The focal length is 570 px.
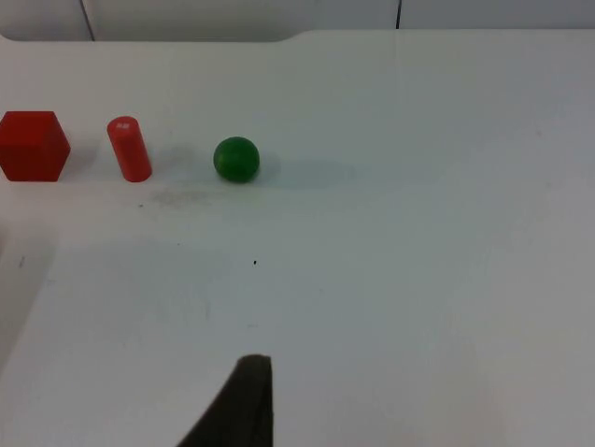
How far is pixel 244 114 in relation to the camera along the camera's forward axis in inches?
25.06

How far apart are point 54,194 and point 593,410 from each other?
1.626 feet

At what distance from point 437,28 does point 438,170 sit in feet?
0.894

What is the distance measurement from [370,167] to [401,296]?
0.518 feet

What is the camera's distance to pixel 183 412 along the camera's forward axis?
405 millimetres

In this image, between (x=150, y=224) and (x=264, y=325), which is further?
(x=150, y=224)

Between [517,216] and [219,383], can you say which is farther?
[517,216]

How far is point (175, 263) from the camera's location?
0.496 meters

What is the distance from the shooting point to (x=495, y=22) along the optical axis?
0.745 meters

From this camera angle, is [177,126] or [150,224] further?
[177,126]

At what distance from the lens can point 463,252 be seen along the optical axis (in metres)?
0.498

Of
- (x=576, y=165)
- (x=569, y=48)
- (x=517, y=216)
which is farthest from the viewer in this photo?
(x=569, y=48)

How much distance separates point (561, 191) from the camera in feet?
1.788

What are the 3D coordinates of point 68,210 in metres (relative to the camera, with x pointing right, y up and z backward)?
(-0.216, 0.012, -0.541)

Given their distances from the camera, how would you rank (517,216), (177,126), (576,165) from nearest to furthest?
(517,216), (576,165), (177,126)

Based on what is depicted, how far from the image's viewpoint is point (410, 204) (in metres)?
0.538

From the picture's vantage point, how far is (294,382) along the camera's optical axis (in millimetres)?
418

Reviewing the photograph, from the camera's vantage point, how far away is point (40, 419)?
1.328 feet

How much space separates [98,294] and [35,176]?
0.163 meters

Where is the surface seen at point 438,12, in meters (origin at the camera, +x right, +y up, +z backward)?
(0.178, 0.266, -0.734)

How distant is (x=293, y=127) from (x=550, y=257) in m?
0.288

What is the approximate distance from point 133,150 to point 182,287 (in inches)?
5.78

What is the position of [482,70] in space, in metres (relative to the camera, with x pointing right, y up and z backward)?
(0.218, 0.180, -0.683)
